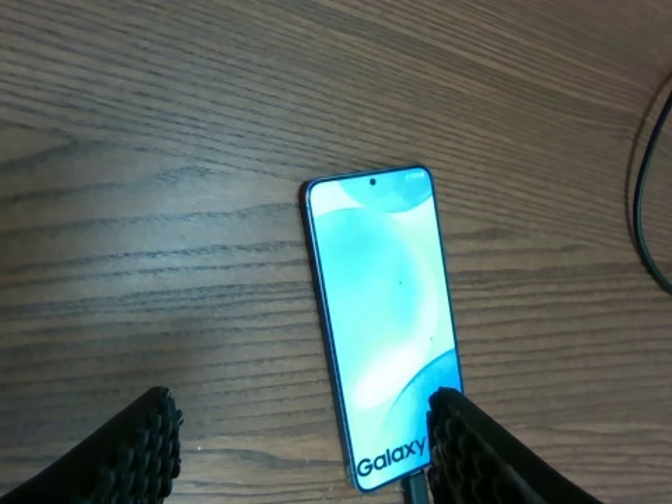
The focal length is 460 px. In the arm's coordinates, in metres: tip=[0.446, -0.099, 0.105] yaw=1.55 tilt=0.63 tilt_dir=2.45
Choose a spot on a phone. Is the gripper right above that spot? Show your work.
Phone: pixel (368, 210)
Spot straight below the gripper: (181, 334)
Offset right in the picture ≈ 0.090 m
Offset up in the picture ≈ 0.059 m
Picture right, in the arm's axes = (cos(yaw), sin(yaw)) = (cos(1.55), sin(1.55)) = (0.021, 1.000)
Picture up, in the arm's axes = (-sin(yaw), cos(yaw)) = (-1.000, 0.021)
Move = offset right × picture right + offset up × picture up = 0.090 × (0.021, 1.000) + 0.059 × (-1.000, 0.021) = (-0.057, 0.091) m
Target = tip + move = (0.446, -0.099) + (-0.057, 0.091) = (0.389, -0.008) m
Length of the move = √((-0.057)² + 0.091²) = 0.107 m
Lined up (within 0.02 m)? 0.107 ≥ 0.02, so no
